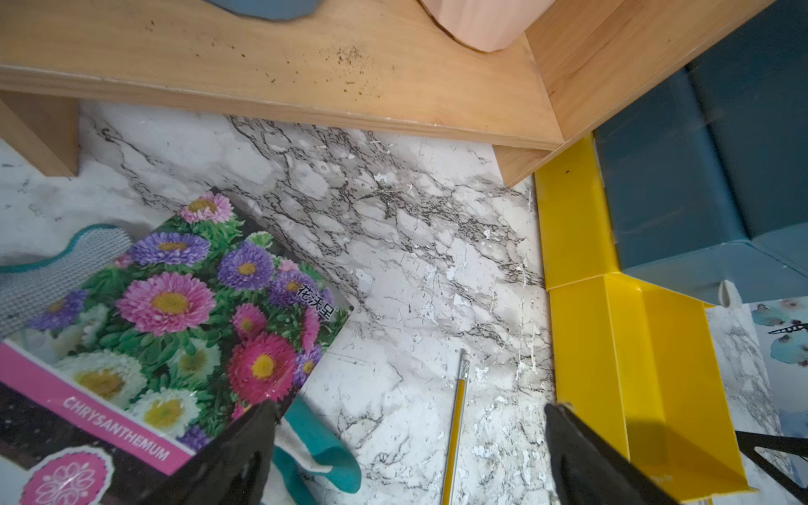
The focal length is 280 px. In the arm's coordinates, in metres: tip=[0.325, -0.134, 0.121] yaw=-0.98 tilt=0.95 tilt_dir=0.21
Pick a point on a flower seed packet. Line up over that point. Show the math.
Flower seed packet: pixel (200, 328)
Where the gripper would land: (330, 400)
Offset right in the picture ≈ -0.076 m
Offset up in the picture ≈ 0.034 m
Picture right, in the arm's axes = (cos(yaw), sin(yaw)) = (cos(-0.98), sin(-0.98)) = (0.557, -0.830)
Picture up, in the arm's axes = (-sin(yaw), cos(yaw)) = (0.830, 0.557)
Move = offset right × picture right + offset up × picture up = -0.076 × (0.557, -0.830) + 0.034 × (0.830, 0.557) = (-0.014, 0.082) m
Goal = tip + move = (0.325, -0.134) + (-0.014, 0.082) = (0.311, -0.052) m
Distance to move = √((-0.014)² + 0.082²) = 0.083 m
Lined up to begin with (within 0.02 m)? 0.083 ≥ 0.02, so no
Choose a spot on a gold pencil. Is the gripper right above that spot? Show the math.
Gold pencil: pixel (464, 356)
Where the gripper would land: (330, 400)
Offset right in the picture ≈ 0.106 m
Offset up in the picture ≈ 0.029 m
Picture right, in the arm's axes = (cos(yaw), sin(yaw)) = (cos(-0.98), sin(-0.98)) = (0.557, -0.830)
Picture up, in the arm's axes = (-sin(yaw), cos(yaw)) = (0.830, 0.557)
Move = offset right × picture right + offset up × picture up = 0.106 × (0.557, -0.830) + 0.029 × (0.830, 0.557) = (0.083, -0.072) m
Goal = tip + move = (0.325, -0.134) + (0.083, -0.072) = (0.408, -0.206) m
Distance to move = √(0.083² + (-0.072)²) = 0.110 m
Lined up (within 0.02 m)? 0.110 ≥ 0.02, so no
